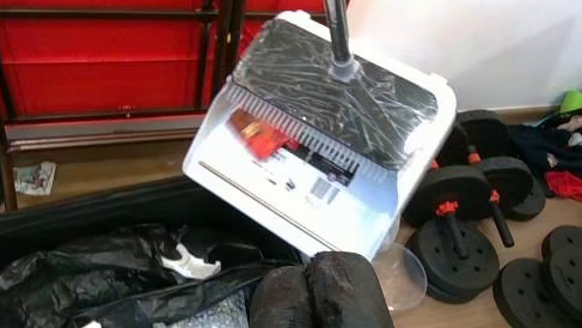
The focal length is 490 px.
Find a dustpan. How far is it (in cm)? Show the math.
Position in the image: (362, 120)
Edges: (248, 46), (438, 146)
Size in pixels = √((438 − 248)² + (146 − 46)²) = 215 px
Actual size ≈ 25.0 cm
Depth = focal length × actual size / size in pixels = 490 × 25.0 / 215 = 57.0 cm
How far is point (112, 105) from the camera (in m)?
0.887
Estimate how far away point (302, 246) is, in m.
0.615
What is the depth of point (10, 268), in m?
0.630
